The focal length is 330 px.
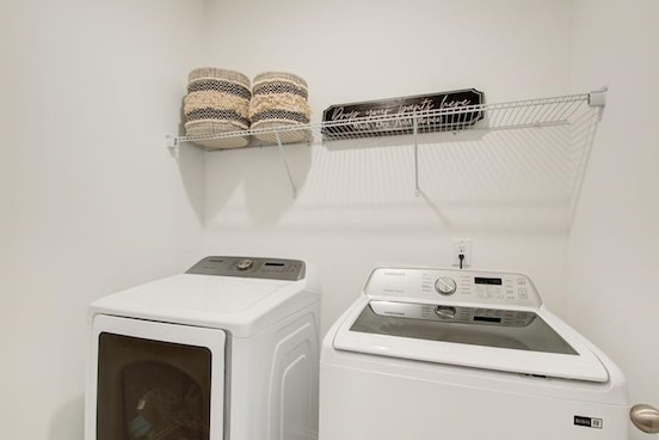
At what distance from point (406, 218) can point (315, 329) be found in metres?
0.71

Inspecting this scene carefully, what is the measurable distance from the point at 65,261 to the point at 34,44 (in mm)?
769

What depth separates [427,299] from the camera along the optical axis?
128 centimetres

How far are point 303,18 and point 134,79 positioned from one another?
970 mm

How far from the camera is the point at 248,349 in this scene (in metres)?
0.92

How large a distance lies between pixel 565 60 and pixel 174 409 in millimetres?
2070

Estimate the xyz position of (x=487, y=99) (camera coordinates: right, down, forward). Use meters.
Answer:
(0.74, -0.56, 1.59)

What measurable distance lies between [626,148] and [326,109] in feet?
4.02

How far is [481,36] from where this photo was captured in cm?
162

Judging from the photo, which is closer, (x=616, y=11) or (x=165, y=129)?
(x=616, y=11)

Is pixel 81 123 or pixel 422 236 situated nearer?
pixel 81 123

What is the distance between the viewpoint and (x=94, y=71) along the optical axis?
134 cm

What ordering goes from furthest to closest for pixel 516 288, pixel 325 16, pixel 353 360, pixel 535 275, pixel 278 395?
pixel 325 16, pixel 535 275, pixel 516 288, pixel 278 395, pixel 353 360

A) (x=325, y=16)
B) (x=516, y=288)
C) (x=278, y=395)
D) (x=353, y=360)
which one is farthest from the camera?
(x=325, y=16)

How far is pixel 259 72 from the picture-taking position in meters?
1.96

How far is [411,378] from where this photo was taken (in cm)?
81

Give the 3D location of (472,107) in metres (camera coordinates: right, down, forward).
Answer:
(0.59, -0.47, 1.42)

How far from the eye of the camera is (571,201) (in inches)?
58.0

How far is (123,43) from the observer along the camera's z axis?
4.83 ft

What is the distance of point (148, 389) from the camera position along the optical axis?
102 centimetres

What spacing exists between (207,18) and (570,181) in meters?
2.22

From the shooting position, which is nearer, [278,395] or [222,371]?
[222,371]

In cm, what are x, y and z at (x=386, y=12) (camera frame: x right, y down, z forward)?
(29, -106, 175)
